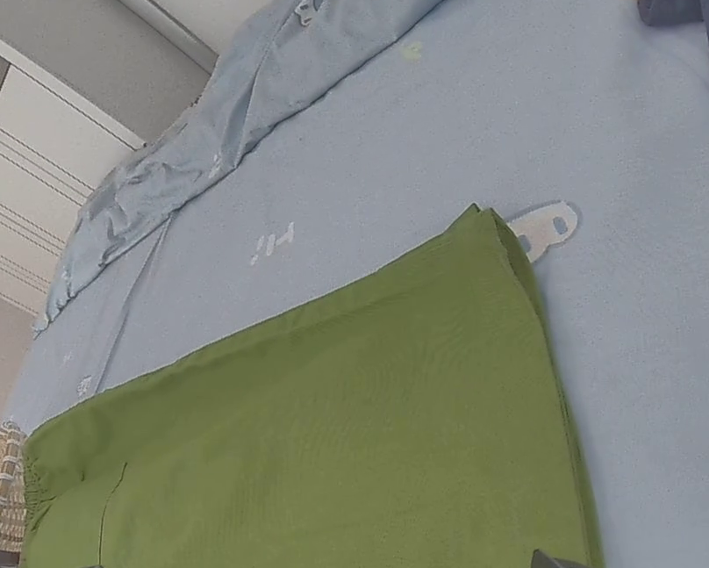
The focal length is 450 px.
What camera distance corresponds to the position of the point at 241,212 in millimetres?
483

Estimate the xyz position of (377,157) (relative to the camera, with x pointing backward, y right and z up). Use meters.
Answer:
(-0.352, 0.019, 0.098)

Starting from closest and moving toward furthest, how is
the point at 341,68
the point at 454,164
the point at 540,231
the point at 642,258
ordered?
the point at 642,258, the point at 540,231, the point at 454,164, the point at 341,68

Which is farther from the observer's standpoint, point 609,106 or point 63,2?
point 63,2

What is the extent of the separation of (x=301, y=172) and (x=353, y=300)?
0.691 ft

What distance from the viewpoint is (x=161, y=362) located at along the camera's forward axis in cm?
42.2

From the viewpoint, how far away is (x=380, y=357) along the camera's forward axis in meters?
0.226

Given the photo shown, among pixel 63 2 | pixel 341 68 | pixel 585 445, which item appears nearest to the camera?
pixel 585 445

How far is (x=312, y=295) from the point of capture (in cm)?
30.7

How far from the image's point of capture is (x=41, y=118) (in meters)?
1.190

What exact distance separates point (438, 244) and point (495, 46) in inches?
7.65

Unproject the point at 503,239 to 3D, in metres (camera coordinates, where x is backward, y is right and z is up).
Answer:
(-0.217, 0.072, 0.022)

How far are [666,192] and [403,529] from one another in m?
0.180

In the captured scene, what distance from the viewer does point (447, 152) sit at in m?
0.297

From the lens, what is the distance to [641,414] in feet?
0.462

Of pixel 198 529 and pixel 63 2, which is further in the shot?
pixel 63 2

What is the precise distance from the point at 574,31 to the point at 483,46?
8.1 cm

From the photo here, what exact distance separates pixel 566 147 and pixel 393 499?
0.196 meters

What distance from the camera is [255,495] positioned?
211mm

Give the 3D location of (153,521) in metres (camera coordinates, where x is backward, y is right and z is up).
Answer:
(-0.238, -0.123, -0.144)

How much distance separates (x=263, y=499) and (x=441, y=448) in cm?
9.6

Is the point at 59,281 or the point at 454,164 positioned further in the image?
the point at 59,281

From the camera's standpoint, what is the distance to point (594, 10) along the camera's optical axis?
0.275 metres
